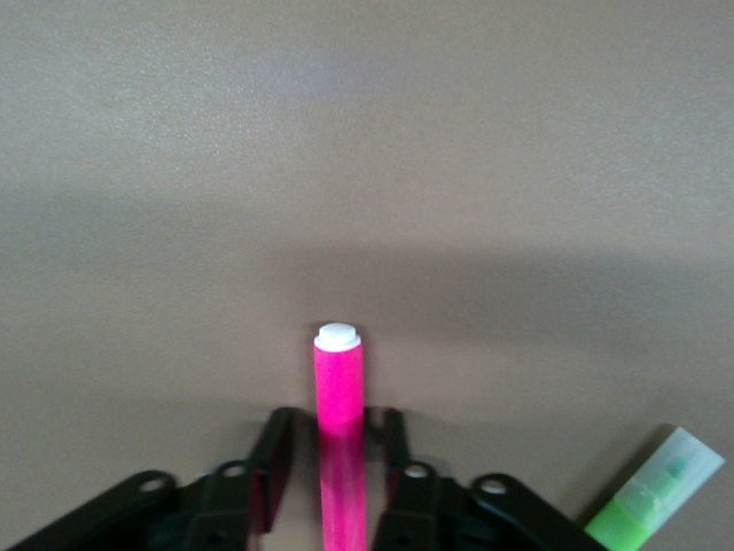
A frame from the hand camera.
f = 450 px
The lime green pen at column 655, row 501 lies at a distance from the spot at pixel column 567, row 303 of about 3.0 in.
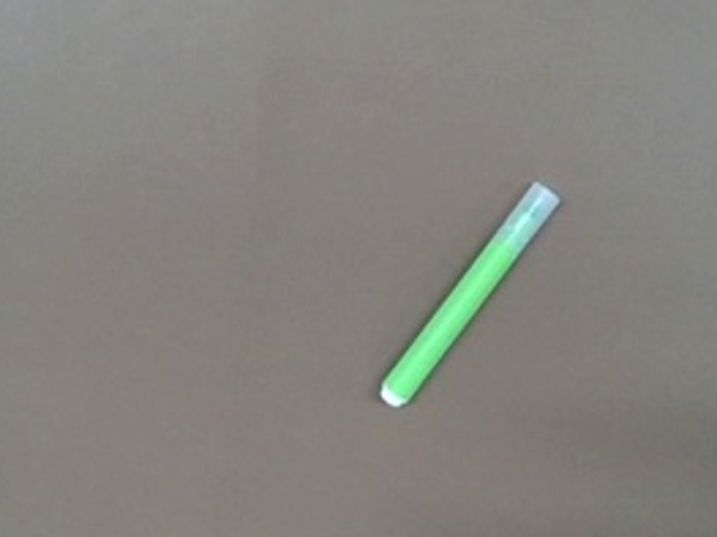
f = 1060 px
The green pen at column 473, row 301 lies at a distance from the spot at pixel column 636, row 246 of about 3.4 in.
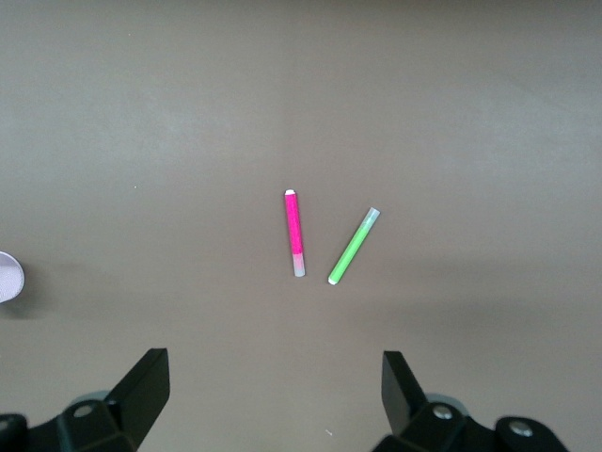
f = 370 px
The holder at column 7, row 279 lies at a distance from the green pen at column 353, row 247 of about 20.9 in.
